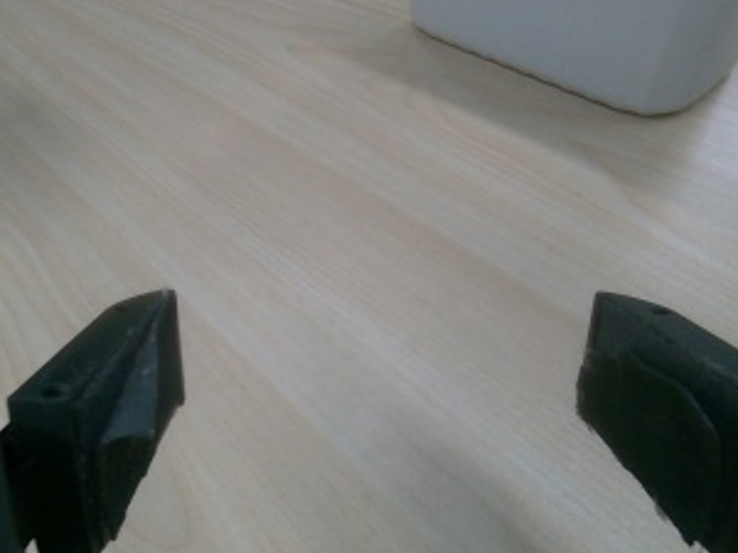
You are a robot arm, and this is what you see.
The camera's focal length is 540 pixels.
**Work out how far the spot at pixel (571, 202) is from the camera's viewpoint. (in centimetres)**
20.0 cm

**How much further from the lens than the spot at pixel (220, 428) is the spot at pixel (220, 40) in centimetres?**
13.5 cm

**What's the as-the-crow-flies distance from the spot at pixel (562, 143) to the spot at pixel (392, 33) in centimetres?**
11.6 cm

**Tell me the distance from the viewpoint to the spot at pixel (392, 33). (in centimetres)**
28.0 cm

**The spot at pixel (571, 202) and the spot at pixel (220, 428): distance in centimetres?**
14.6 cm

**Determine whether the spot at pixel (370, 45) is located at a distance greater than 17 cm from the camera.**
Yes

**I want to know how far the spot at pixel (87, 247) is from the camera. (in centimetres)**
21.3 cm

